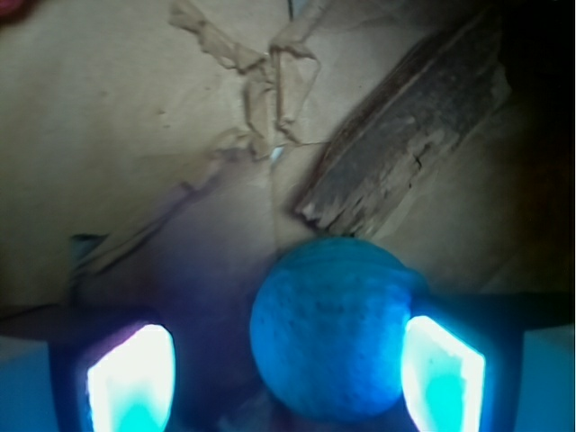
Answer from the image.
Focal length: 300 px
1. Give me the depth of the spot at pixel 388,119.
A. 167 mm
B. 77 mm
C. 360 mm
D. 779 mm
B. 77 mm
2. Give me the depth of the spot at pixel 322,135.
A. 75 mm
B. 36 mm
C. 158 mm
A. 75 mm
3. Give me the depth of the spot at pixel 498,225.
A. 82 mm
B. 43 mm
A. 82 mm
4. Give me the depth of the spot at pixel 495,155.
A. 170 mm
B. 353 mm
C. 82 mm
C. 82 mm
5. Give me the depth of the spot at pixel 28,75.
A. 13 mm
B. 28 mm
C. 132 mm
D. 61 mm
D. 61 mm
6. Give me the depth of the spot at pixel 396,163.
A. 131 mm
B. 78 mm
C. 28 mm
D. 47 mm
B. 78 mm
